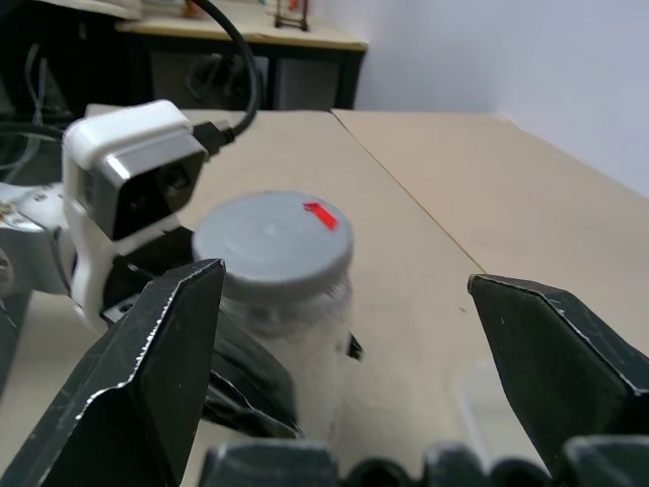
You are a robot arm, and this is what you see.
Compare the surface at <389, 161> with the surface at <181, 195>: which one is closer to the camera?

surface at <181, 195>

Compare the surface at <527, 304> with the grey lid near <272, 242>: which one is closer to the camera?

surface at <527, 304>

Compare the surface at <97, 268> with the surface at <39, 253>: which one is closer to the camera?

surface at <97, 268>

Compare the surface at <442, 426> with the surface at <90, 316>: which one is closer to the camera?

surface at <90, 316>

Let me check the distance from the grey lid near <272, 242> to the surface at <442, 426>. Report lengths in centimeters. Just the number.

19.4

How long would a straight line from the surface at <39, 253> to the surface at <97, 268> be in centimeters? Just the number.

6.4

